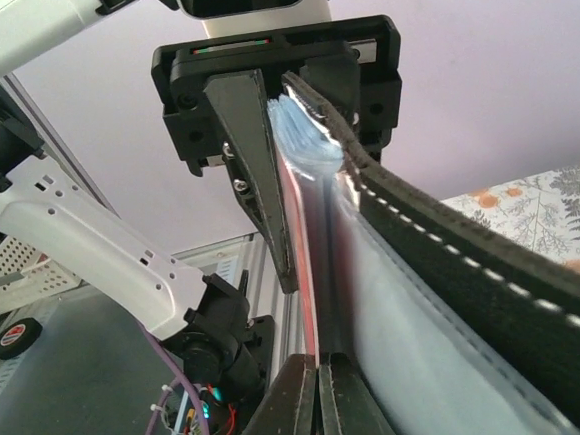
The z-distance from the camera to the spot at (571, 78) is 22.7 inches.
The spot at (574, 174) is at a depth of 23.3 inches.
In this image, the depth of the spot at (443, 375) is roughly 2.5 inches.
